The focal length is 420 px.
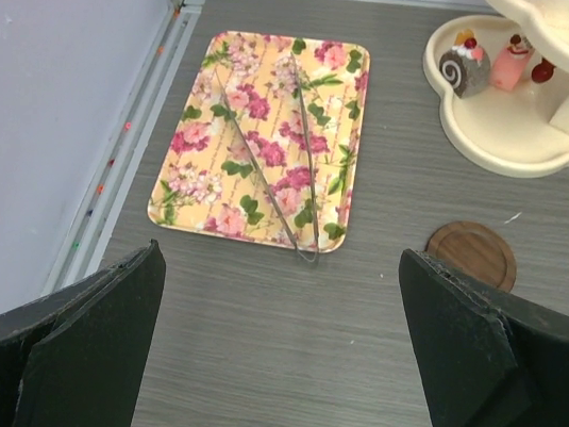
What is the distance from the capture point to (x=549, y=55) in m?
0.36

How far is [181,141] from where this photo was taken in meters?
0.50

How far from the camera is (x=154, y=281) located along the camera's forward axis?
0.14 m

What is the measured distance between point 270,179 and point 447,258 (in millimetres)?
205

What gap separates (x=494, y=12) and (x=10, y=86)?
0.61 m

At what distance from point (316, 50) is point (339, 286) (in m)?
0.32

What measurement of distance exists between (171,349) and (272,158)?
0.754 feet

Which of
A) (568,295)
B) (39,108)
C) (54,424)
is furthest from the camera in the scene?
(39,108)

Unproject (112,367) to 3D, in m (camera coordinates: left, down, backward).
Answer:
(0.044, 0.039, -0.106)

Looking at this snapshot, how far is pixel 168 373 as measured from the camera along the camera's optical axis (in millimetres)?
388

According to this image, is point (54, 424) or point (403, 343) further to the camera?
point (403, 343)

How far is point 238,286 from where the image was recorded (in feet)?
1.38

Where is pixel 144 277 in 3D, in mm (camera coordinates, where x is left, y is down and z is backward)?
(44, 20, -131)

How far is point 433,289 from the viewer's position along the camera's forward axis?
4.63 inches

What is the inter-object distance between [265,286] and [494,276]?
0.23 metres

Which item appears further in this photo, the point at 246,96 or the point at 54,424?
the point at 246,96

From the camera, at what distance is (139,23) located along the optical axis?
0.59 meters

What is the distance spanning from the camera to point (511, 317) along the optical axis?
0.08 metres

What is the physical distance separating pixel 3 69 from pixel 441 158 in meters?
0.45

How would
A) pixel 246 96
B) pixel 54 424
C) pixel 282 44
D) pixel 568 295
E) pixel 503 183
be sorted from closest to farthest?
pixel 54 424 → pixel 568 295 → pixel 503 183 → pixel 246 96 → pixel 282 44

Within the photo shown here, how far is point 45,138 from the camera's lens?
1.458 feet

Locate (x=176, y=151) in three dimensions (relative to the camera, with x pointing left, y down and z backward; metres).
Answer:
(0.126, -0.072, -0.489)
